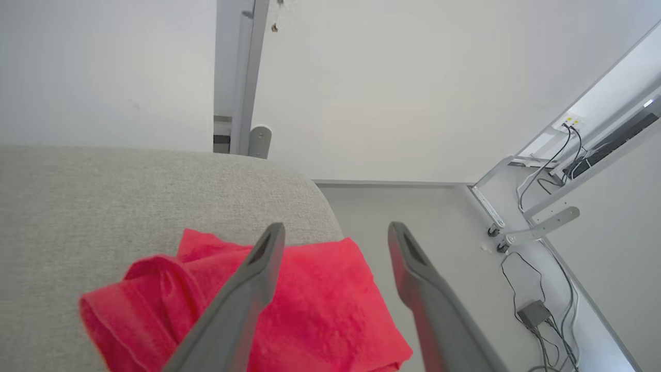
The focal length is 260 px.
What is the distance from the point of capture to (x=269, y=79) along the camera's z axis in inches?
18.70

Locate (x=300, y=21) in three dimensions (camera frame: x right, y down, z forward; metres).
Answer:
(-0.050, -0.271, 0.420)

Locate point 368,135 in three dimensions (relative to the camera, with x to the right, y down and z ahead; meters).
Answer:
(0.104, -0.133, 0.701)

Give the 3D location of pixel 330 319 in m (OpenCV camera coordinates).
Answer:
(0.000, 0.117, 0.219)

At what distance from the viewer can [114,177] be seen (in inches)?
10.41

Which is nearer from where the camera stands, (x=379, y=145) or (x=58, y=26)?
(x=58, y=26)

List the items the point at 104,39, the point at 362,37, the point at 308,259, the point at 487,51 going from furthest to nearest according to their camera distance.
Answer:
the point at 487,51, the point at 362,37, the point at 104,39, the point at 308,259

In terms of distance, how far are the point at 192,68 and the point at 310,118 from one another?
0.270 metres

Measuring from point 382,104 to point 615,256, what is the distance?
0.838m

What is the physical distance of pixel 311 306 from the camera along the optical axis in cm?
21.9

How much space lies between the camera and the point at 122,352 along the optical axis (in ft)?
0.389

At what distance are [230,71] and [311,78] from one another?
0.154m

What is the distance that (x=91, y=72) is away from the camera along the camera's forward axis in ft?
1.028

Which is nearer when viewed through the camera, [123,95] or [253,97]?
[123,95]

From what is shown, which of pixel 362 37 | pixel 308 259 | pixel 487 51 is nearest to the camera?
pixel 308 259

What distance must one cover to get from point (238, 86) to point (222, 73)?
35mm

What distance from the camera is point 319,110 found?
577mm

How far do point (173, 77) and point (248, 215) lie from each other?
238mm

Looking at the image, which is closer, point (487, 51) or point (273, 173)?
point (273, 173)

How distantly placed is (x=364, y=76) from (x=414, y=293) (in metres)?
0.551

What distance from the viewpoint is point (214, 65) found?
0.372 meters

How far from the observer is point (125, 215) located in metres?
0.240

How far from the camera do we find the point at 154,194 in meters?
0.268
